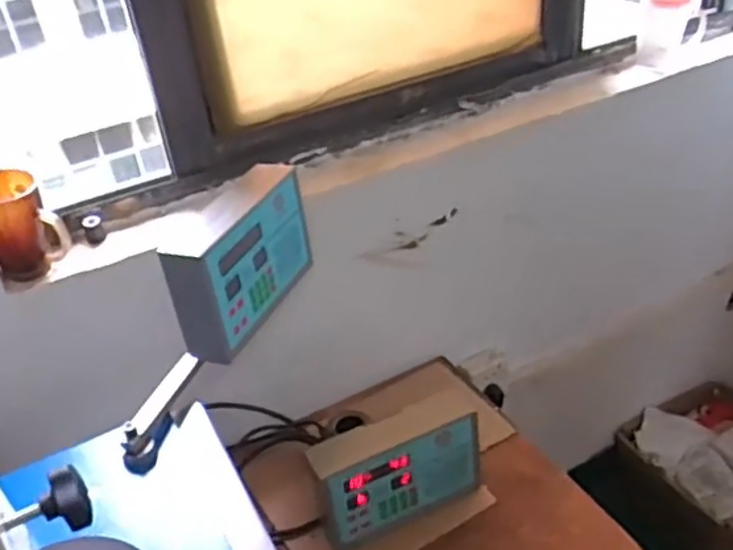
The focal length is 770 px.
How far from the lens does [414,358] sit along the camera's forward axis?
129.4 centimetres

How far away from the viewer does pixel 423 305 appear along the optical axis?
4.149ft

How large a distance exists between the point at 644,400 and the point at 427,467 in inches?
36.90

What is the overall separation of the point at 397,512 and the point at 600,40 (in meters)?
0.859

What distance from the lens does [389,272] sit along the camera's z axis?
1.198 metres

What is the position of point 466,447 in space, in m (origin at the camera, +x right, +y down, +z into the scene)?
(0.134, 0.233, 1.033)

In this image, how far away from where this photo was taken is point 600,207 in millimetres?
1357

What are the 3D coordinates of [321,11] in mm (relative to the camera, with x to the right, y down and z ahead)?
(-62, -357, 1052)

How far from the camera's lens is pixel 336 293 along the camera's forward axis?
1153 millimetres

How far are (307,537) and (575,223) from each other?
0.704m

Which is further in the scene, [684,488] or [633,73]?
[684,488]

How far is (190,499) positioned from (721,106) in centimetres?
111.1

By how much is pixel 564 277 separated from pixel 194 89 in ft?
2.485

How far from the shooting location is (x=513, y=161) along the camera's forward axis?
47.44 inches

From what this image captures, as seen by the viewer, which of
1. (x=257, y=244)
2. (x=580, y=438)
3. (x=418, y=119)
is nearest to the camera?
(x=257, y=244)

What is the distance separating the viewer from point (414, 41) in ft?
3.655

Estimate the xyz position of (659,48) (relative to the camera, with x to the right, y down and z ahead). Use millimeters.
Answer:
(482, -372, 1272)

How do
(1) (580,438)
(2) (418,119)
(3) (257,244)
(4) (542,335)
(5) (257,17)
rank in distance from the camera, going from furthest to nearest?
(1) (580,438)
(4) (542,335)
(2) (418,119)
(5) (257,17)
(3) (257,244)

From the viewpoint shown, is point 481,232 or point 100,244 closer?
point 100,244

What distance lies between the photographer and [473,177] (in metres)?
1.193

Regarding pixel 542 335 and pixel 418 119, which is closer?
pixel 418 119

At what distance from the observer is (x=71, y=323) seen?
99.3 cm

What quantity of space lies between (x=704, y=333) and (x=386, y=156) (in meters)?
0.994
